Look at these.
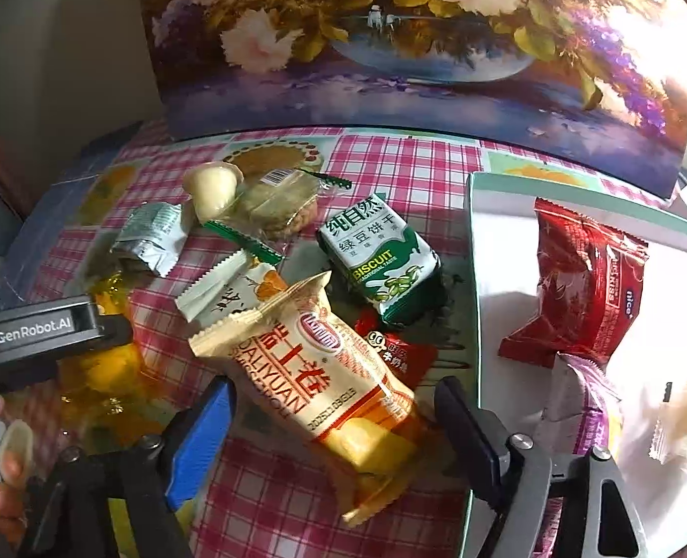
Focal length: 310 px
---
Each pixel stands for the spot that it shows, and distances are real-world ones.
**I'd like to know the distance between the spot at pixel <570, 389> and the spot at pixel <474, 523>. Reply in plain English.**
I get 72 mm.

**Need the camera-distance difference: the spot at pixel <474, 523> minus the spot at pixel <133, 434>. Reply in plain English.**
Roughly -43 mm.

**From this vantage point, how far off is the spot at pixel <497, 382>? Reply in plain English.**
128 mm.

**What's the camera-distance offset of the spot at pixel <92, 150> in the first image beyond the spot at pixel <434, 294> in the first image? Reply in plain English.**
278 mm, approximately.

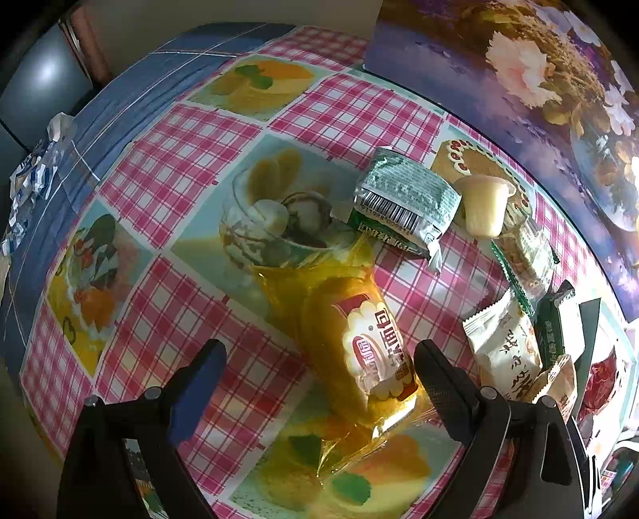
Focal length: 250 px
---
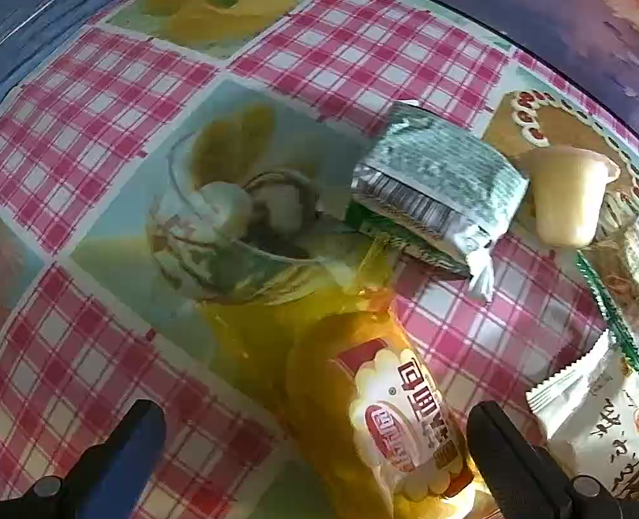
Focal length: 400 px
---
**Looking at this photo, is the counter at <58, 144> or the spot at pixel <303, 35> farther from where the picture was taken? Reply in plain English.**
My answer is the spot at pixel <303, 35>.

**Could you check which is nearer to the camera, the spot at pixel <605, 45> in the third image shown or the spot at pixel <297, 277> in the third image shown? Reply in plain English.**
The spot at pixel <297, 277> in the third image shown, it seems.

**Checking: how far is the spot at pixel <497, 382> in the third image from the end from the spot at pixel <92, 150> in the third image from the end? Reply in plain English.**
It's about 735 mm.

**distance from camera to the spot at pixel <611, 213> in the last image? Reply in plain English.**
I'd say 169 mm.

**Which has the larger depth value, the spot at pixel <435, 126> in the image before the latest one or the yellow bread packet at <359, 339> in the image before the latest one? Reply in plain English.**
the spot at pixel <435, 126> in the image before the latest one

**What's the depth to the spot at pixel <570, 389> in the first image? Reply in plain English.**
It's roughly 88 mm from the lens.

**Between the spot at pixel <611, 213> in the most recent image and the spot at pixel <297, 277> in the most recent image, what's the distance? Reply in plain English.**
Estimated: 170 mm.

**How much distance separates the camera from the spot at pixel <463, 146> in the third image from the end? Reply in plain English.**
Roughly 227 mm from the viewpoint.

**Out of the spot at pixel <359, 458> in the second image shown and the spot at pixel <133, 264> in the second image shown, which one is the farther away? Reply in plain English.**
That's the spot at pixel <133, 264> in the second image shown.

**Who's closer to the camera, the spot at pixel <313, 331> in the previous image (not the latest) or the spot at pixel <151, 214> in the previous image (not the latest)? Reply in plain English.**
The spot at pixel <313, 331> in the previous image (not the latest), it seems.

